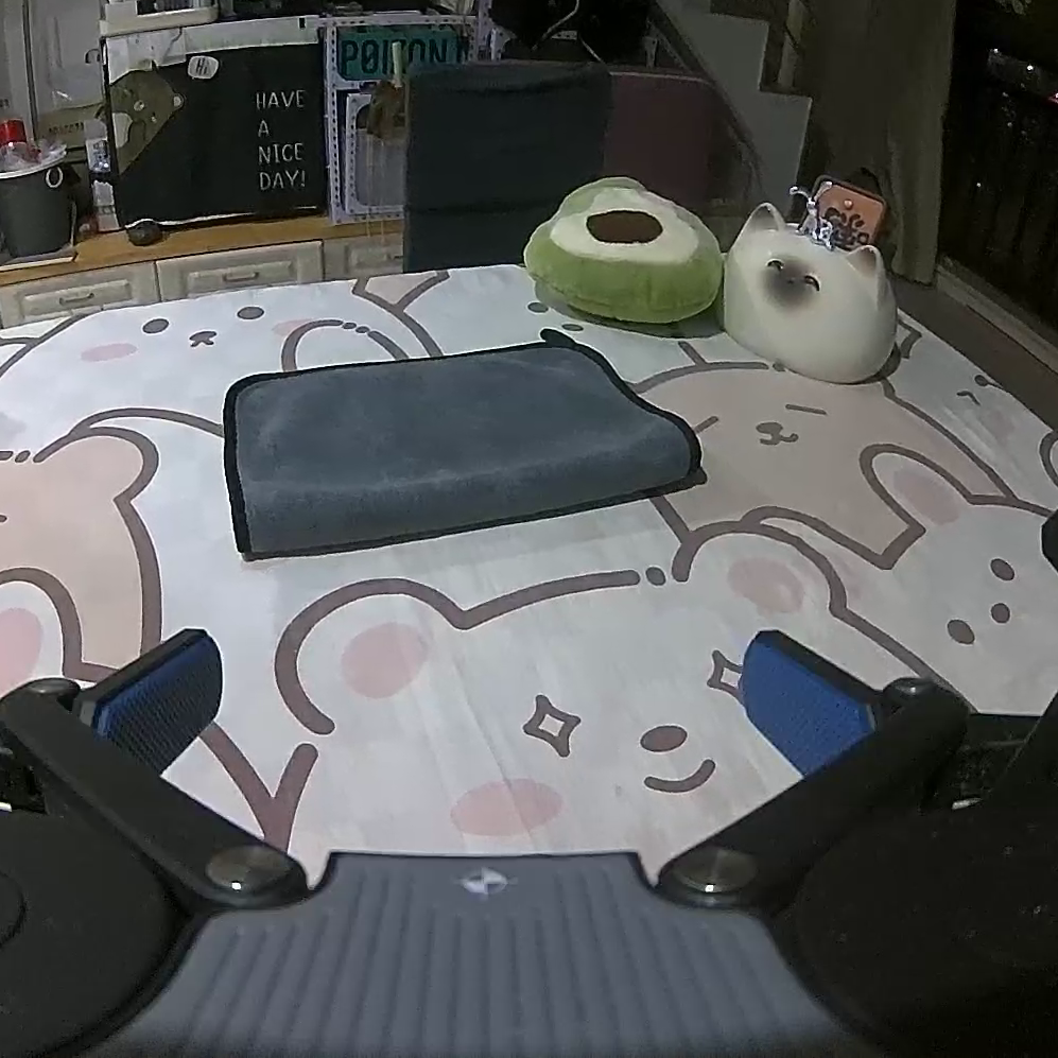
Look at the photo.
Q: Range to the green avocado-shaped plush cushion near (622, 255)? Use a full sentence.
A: The green avocado-shaped plush cushion near (622, 255) appears at a camera distance of 65.4 cm.
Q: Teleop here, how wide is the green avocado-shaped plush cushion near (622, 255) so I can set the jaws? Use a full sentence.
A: From the image, the width of the green avocado-shaped plush cushion near (622, 255) is estimated at 16.3 cm.
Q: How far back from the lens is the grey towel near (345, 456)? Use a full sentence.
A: From the viewpoint of this photo, the grey towel near (345, 456) is 50.9 cm away.
